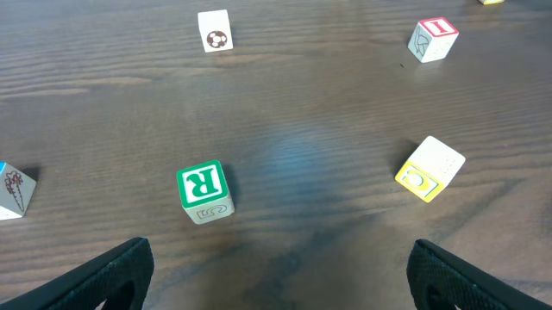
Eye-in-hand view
What is the lateral distance, with direction, from the gripper tips to the cube at (435, 34)? Give it in meters. No need to be exact. Answer: 0.15 right
Should the jaws be shifted right to match up with the yellow-sided block at (417, 180)? Yes or no? Answer: Yes.
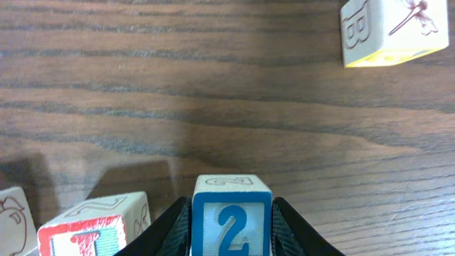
What is the lateral distance, with direction, from the gripper tips to the cube at (90, 231)? Give it in meters. No need to be exact. Answer: 0.05 left
